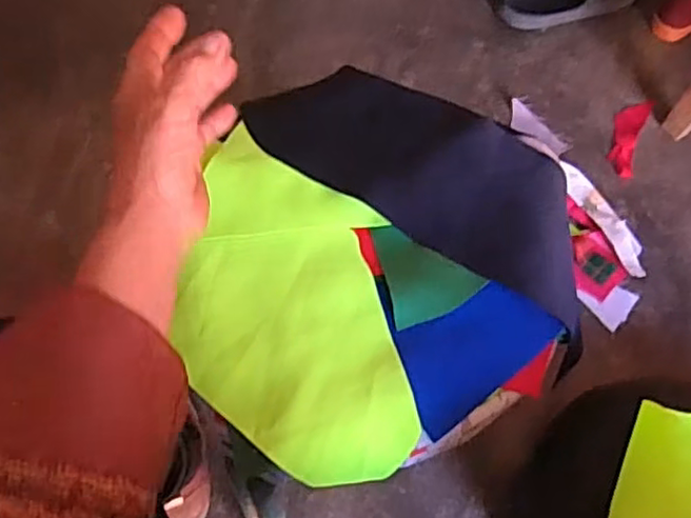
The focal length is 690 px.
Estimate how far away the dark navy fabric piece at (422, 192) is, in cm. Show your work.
Edge pixels: (246, 101), (577, 361)
Physical span ≈ 31.4 cm
Span in pixels = sqrt((577 - 246)^2 + (361 - 101)^2) = 421 px
Distance = focal length * physical span / span in pixels = 690 * 31.4 / 421 = 51.5 cm
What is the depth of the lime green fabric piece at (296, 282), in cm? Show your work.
Edge pixels: (240, 122), (301, 482)
Physical span ≈ 24.7 cm
Span in pixels = sqrt((301 - 240)^2 + (482 - 122)^2) = 365 px
Distance = focal length * physical span / span in pixels = 690 * 24.7 / 365 = 46.7 cm
